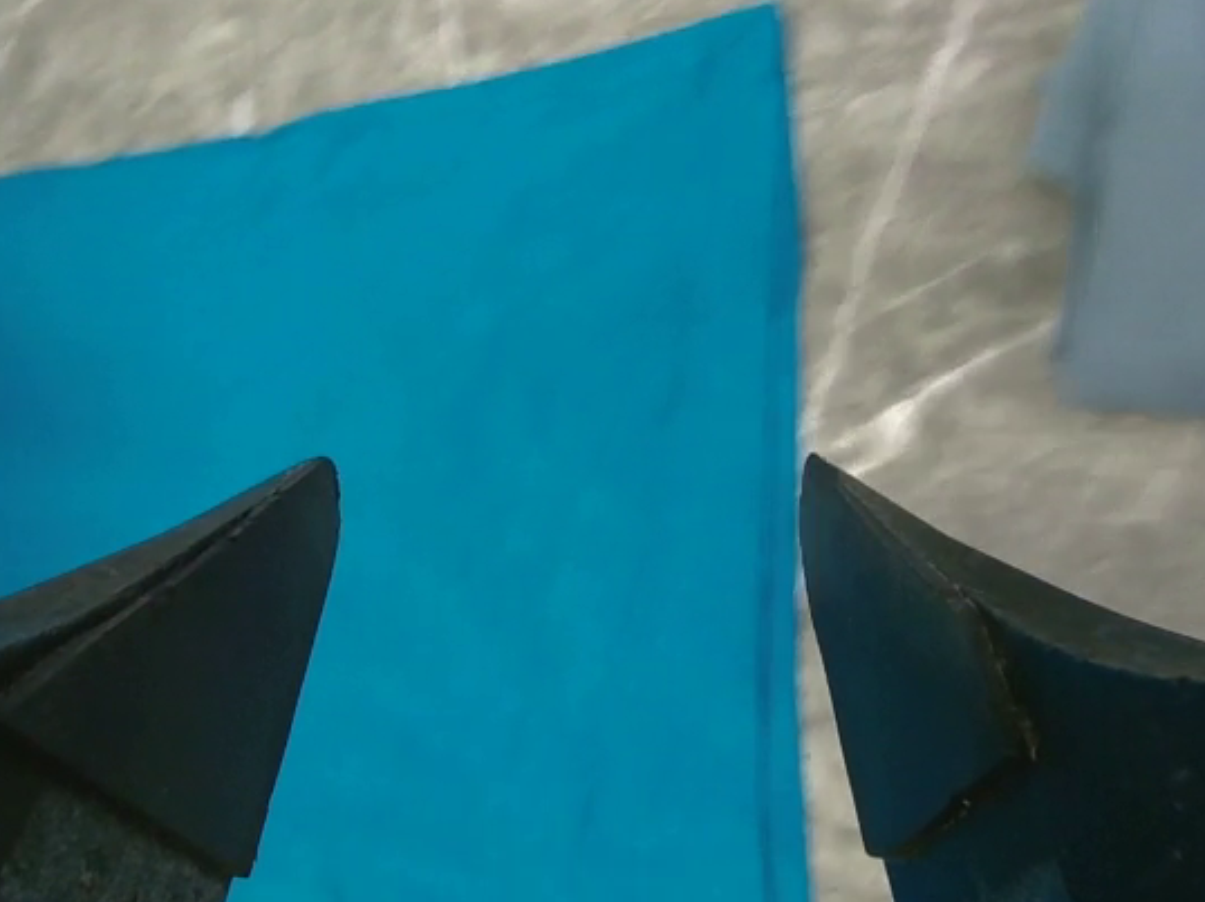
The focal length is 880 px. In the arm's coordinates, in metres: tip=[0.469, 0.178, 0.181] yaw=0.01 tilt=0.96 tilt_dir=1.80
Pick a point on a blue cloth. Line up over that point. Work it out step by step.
Blue cloth: pixel (505, 296)
Going straight down, the gripper lands at: (726, 448)
Gap right in the image ≈ -0.082 m
Gap up in the image ≈ 0.056 m
Image right, in the arm's axes = (cos(yaw), sin(yaw)) = (cos(0.01), sin(0.01)) = (1.000, 0.010)
Image up, in the arm's axes = (-sin(yaw), cos(yaw)) = (-0.010, 1.000)
Move = gap right · image right + gap up · image up = -0.082 · (1.000, 0.010) + 0.056 · (-0.010, 1.000) = (-0.083, 0.055) m
New position = tip + move = (0.469, 0.178) + (-0.083, 0.055) = (0.386, 0.233) m
Distance to move = √((-0.083)² + 0.055²) = 0.100 m
Lined up before the move (within 0.02 m)? 0.100 ≥ 0.02, so no
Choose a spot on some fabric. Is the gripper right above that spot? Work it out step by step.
Fabric: pixel (1168, 119)
Going straight down, the gripper lands at: (726, 448)
Gap right in the image ≈ 0.128 m
Gap up in the image ≈ 0.094 m
Image right, in the arm's axes = (cos(yaw), sin(yaw)) = (cos(0.01), sin(0.01)) = (1.000, 0.010)
Image up, in the arm's axes = (-sin(yaw), cos(yaw)) = (-0.010, 1.000)
Move = gap right · image right + gap up · image up = 0.128 · (1.000, 0.010) + 0.094 · (-0.010, 1.000) = (0.127, 0.095) m
New position = tip + move = (0.469, 0.178) + (0.127, 0.095) = (0.596, 0.273) m
Distance to move = √(0.127² + 0.095²) = 0.159 m
Lined up (within 0.02 m)? 0.159 ≥ 0.02, so no
